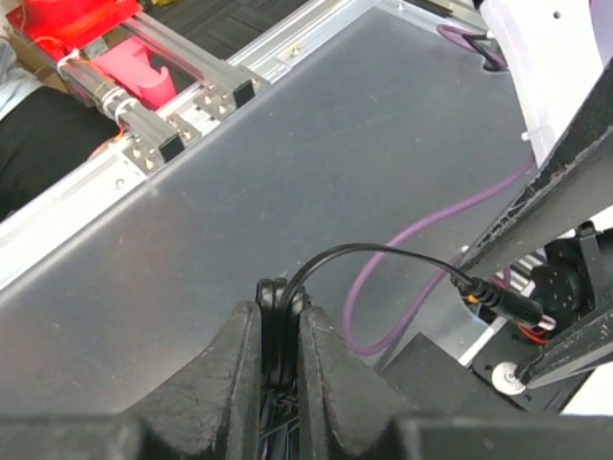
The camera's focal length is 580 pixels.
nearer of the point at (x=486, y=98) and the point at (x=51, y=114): the point at (x=486, y=98)
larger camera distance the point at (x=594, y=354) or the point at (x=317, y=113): the point at (x=317, y=113)
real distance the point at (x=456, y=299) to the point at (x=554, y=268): 13.6 centimetres
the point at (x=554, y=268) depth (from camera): 44.5 centimetres
